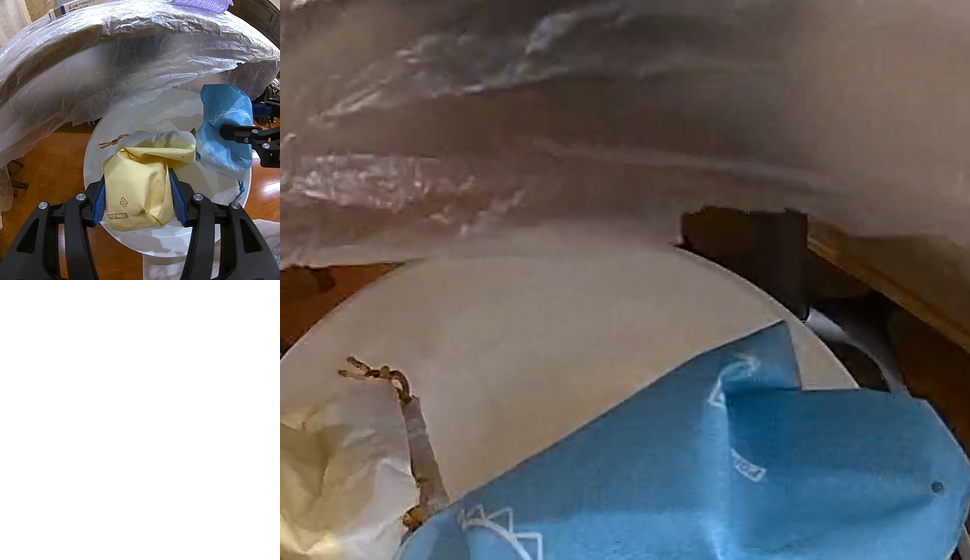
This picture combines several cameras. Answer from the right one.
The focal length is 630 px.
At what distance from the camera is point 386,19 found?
7.6cm

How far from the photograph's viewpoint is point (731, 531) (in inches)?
3.07

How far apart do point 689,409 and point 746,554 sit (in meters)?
0.023

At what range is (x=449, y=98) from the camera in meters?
0.079

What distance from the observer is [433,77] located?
7.8 cm

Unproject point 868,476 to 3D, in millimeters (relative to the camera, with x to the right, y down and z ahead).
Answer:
(35, 27, 83)

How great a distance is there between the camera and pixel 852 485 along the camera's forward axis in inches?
3.23

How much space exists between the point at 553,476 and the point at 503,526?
11 millimetres

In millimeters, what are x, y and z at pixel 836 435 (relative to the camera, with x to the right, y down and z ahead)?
(32, 23, 90)

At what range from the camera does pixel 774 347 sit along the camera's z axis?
0.101 m

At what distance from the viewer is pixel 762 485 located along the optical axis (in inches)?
3.30

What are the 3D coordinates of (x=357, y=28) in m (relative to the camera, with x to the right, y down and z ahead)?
(-0.036, -0.037, 0.078)

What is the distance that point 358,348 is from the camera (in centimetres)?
24.1

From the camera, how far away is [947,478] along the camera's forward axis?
0.270 feet
